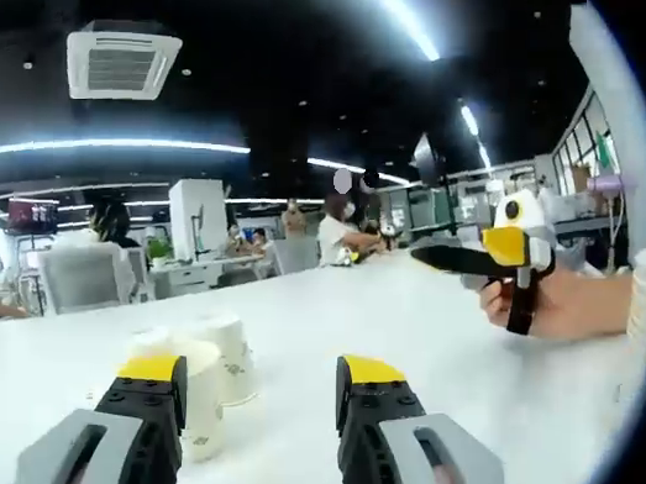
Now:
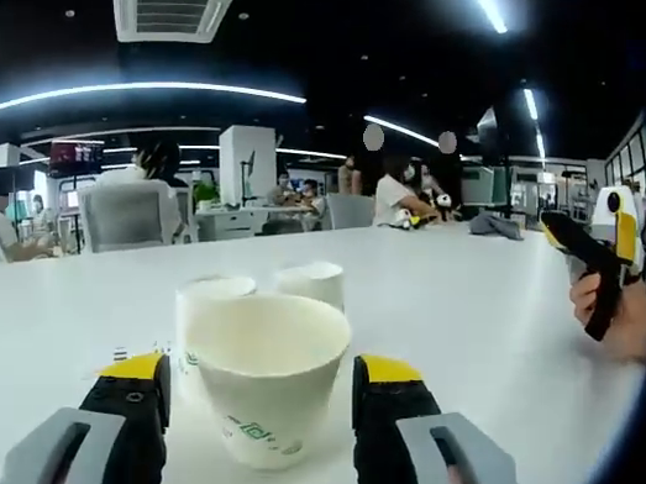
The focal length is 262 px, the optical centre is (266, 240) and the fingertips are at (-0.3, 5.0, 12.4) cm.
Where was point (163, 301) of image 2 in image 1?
[125, 354]
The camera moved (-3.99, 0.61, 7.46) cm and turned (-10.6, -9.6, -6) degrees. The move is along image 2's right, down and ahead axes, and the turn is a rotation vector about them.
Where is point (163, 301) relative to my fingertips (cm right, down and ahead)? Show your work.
Match in image 1: (125, 354)
Lens distortion: too large to triangulate
Depth: about 34.5 cm
Right of the camera: about -14.6 cm
Down from the camera: about 8.7 cm
Offset = (right, down, depth) - fingertips = (-14.6, 8.7, 34.5) - (-0.3, 5.0, 12.4) = (-14.3, 3.7, 22.1) cm
Between the fingers? no
